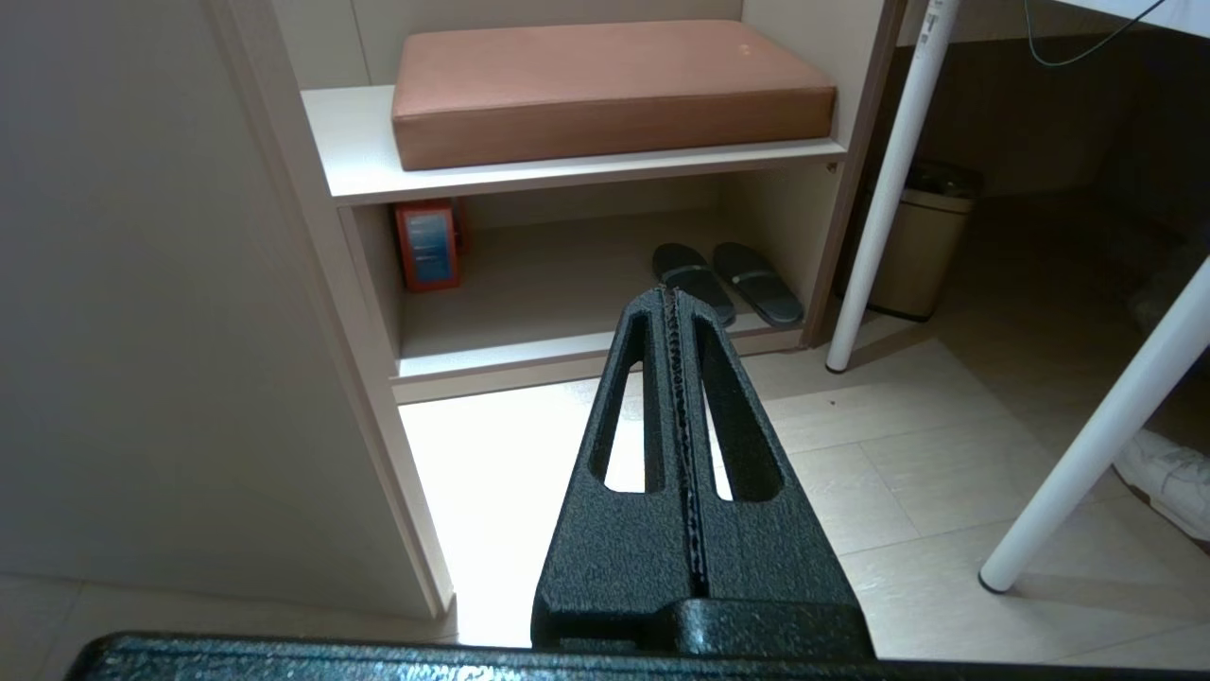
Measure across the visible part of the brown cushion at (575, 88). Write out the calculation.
Physical size ≈ 69.1 cm
Edges: (393, 103), (818, 70)
Apparent size = √((818 - 393)² + (103 - 70)²) = 426 px
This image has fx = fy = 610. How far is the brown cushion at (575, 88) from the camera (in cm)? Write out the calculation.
Distance from the camera = focal length · physical size / apparent size = 610 · 69.1 / 426 = 98.9 cm
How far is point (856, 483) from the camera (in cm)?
101.5
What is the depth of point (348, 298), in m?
0.519
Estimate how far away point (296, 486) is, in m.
0.661
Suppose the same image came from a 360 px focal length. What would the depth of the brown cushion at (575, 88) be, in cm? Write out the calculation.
Distance from the camera = focal length · physical size / apparent size = 360 · 69.1 / 426 = 58.4 cm
